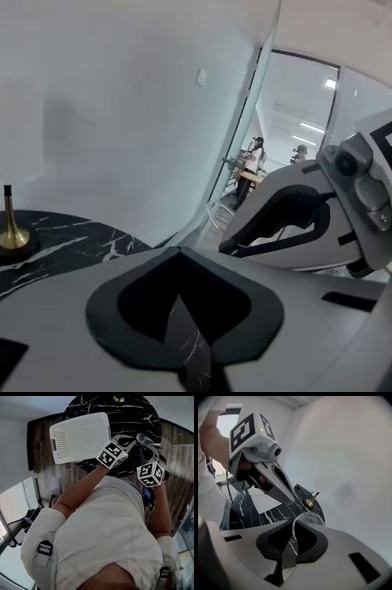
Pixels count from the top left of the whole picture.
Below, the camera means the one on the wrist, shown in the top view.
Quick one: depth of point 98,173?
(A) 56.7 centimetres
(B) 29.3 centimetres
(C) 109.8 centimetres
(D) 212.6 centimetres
(A)
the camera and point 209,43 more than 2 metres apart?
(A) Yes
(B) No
(B)
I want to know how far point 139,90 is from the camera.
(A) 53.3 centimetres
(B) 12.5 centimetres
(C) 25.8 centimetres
(A)
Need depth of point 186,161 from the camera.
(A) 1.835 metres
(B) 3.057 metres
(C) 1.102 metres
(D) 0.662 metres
(C)
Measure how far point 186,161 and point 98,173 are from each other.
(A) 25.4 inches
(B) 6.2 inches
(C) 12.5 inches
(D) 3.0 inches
(A)
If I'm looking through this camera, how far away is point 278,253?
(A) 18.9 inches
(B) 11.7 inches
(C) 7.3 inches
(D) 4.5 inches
(D)
